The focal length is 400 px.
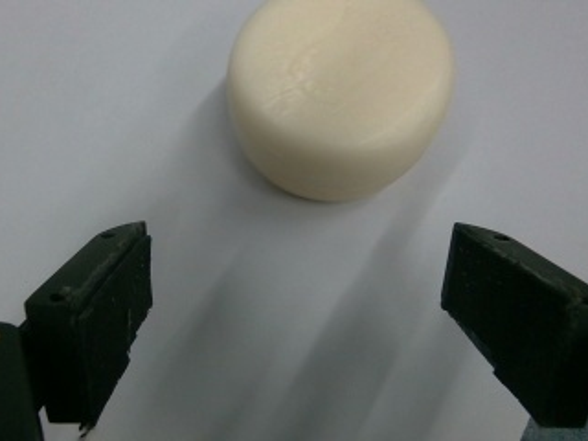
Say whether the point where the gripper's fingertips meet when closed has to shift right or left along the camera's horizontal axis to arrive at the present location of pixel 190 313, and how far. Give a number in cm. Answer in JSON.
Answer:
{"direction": "left", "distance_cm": 3.4}

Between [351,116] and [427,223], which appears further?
[427,223]

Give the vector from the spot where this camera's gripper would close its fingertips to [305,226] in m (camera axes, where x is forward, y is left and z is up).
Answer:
(0.019, -0.003, 0.004)

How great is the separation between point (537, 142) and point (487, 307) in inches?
3.46

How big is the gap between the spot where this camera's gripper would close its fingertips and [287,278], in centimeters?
1.9

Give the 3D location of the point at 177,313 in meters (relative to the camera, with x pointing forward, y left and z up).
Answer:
(0.122, 0.037, -0.029)

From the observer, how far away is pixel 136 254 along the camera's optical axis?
0.268ft

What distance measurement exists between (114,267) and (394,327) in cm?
8.5

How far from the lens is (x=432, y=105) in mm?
108

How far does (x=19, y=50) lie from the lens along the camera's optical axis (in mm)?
150

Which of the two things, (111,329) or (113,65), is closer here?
(111,329)

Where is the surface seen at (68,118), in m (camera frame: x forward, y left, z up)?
(0.141, 0.084, 0.038)

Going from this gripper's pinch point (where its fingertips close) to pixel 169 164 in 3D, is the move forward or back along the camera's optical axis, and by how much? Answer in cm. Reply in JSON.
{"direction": "forward", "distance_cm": 2.4}

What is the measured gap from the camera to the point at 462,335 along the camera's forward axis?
0.124 m

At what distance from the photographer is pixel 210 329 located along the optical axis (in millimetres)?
121

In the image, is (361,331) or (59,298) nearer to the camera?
(59,298)

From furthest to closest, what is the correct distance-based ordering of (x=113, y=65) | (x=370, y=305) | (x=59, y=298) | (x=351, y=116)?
(x=113, y=65) → (x=370, y=305) → (x=351, y=116) → (x=59, y=298)

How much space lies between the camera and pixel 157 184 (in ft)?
0.443

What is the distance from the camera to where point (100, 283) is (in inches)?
2.68

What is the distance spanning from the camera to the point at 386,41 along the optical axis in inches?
4.40

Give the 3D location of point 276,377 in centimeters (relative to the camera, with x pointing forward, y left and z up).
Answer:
(11.8, 0.5, -4.7)

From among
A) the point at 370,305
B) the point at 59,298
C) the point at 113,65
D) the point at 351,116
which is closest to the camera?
the point at 59,298

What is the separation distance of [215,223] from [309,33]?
0.064 metres

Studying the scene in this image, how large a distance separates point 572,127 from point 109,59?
17.2cm

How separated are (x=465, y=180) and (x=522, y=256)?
65mm

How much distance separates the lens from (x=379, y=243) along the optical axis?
13.2 cm
